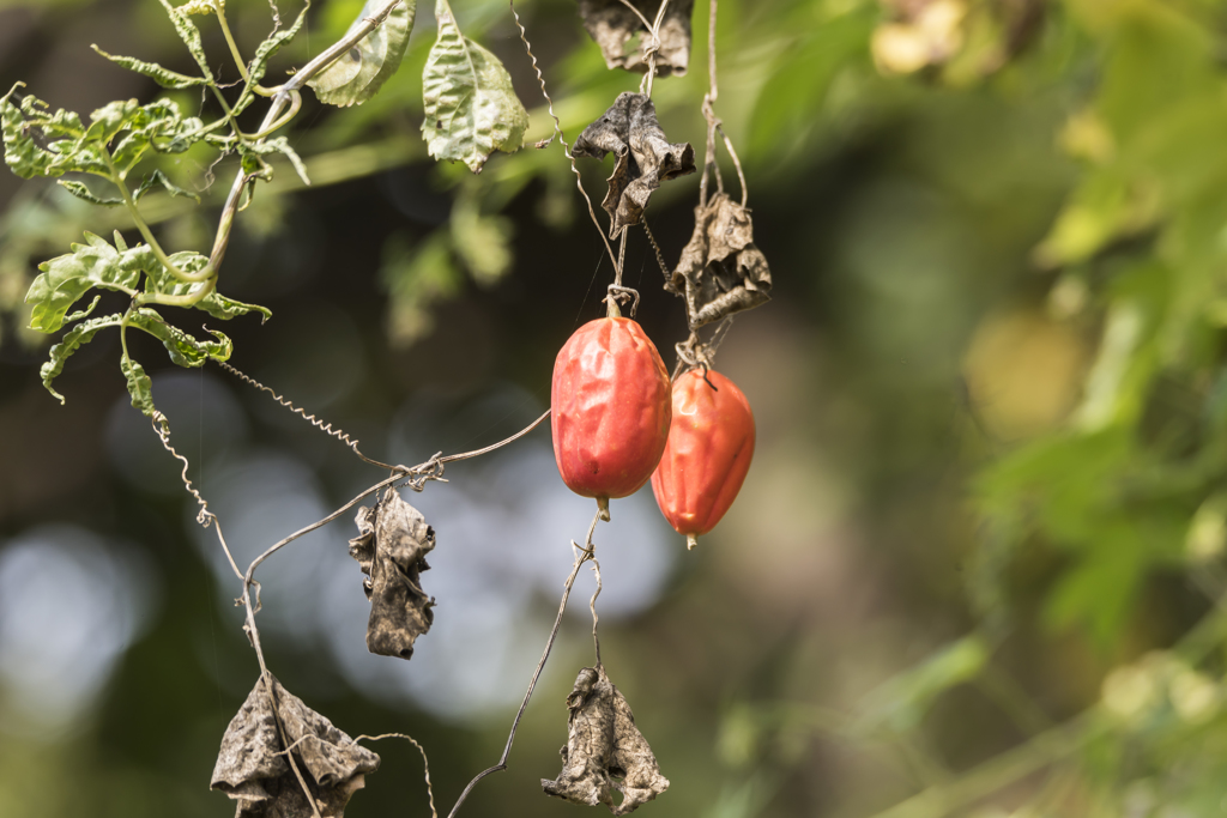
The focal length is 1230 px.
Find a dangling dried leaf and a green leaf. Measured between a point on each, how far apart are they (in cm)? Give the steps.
Dangling dried leaf: pixel (394, 574), depth ~ 36.0 cm
Green leaf: pixel (153, 71), depth ~ 35.0 cm
Offset in the image plane ~ 15.9 cm
Depth offset = 36.0 - 35.0 = 1.0 cm
Total distance = sqrt(offset in the image plane**2 + depth offset**2) = sqrt(15.9**2 + 1.0**2) = 15.9 cm
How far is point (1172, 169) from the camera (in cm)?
51.8
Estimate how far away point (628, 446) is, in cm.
37.1
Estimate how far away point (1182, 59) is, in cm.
50.0
